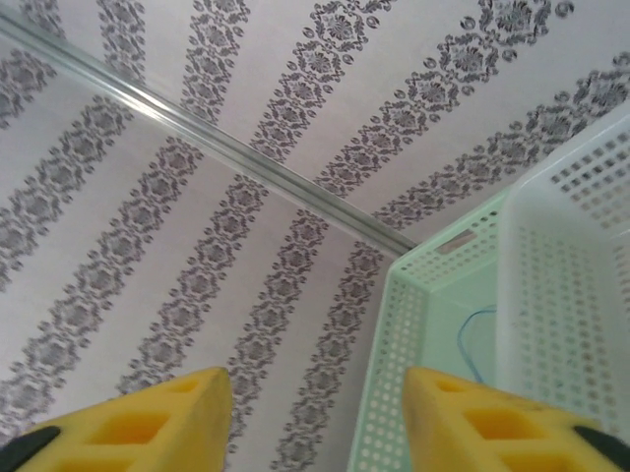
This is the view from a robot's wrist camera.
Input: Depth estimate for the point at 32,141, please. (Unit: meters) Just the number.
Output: 0.605
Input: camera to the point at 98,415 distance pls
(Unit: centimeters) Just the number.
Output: 6.8
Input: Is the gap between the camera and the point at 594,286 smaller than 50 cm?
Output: Yes
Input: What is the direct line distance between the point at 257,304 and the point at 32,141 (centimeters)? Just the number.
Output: 44.3
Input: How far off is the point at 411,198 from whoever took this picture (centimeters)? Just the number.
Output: 66.8
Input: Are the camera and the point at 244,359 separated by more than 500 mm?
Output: Yes
